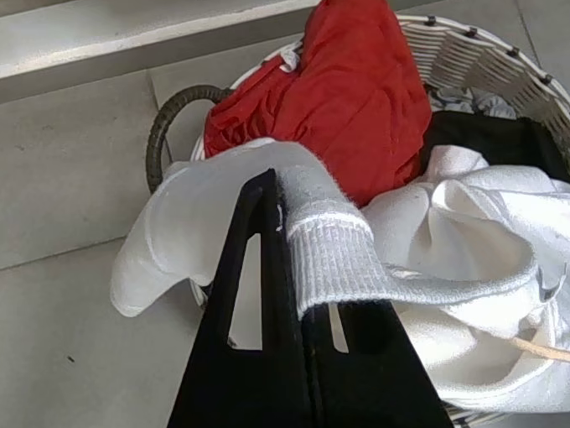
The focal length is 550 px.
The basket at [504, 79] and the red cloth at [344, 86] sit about 17.4cm from each other.
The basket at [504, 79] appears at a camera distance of 52.6cm.
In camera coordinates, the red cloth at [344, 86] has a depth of 45.2cm.
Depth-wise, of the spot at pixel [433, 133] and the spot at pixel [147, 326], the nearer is the spot at pixel [433, 133].
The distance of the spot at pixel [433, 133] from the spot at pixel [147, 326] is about 45.9cm.
